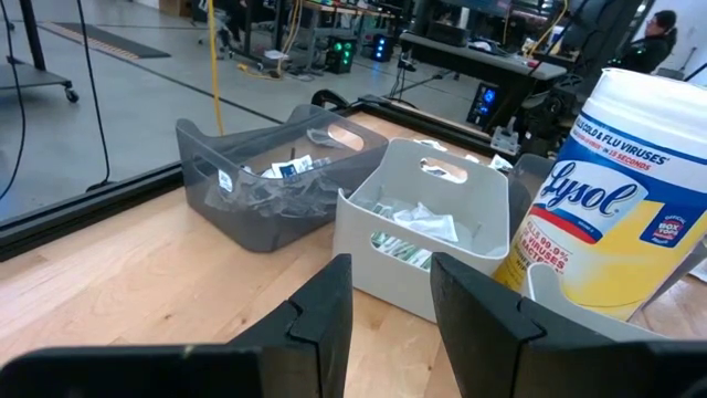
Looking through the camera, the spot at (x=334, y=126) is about 45 centimeters away.
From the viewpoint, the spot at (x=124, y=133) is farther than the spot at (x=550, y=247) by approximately 175 centimeters.
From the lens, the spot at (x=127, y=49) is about 321 centimeters away.
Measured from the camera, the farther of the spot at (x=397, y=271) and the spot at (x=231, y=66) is the spot at (x=231, y=66).
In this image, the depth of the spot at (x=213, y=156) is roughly 29 centimeters.
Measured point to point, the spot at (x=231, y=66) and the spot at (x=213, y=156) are 369 centimeters apart.
